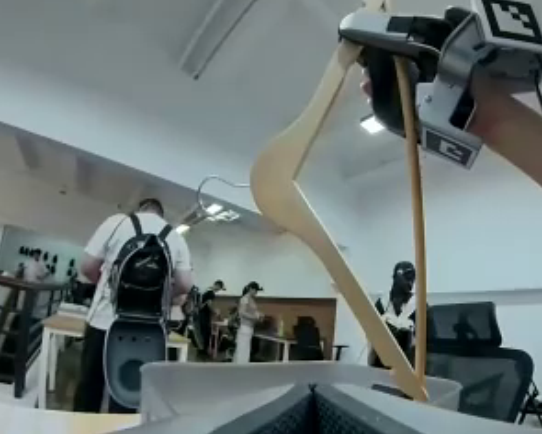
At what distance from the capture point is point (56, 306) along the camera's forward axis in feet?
11.232

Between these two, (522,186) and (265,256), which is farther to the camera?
(265,256)

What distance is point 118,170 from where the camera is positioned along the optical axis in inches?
111.55

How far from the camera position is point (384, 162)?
3928mm

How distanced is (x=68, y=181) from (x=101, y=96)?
14.319 ft

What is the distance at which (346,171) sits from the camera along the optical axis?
4500mm

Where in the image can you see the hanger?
(280,173)

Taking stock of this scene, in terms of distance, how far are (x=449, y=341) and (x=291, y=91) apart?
330.4cm

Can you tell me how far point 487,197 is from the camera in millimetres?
2937

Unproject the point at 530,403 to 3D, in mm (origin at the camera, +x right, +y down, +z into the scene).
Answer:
(2491, 1783, 1645)

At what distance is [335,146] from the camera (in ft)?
13.629

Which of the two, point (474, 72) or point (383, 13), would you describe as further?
point (383, 13)

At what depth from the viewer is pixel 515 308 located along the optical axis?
7.779ft

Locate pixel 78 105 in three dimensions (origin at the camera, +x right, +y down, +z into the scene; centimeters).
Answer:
(-193.2, -113.3, 250.8)

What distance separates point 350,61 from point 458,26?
4.17 inches

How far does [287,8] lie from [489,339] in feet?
9.945

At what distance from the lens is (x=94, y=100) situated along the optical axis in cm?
260.8

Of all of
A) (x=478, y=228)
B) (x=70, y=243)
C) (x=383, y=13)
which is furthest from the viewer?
(x=70, y=243)
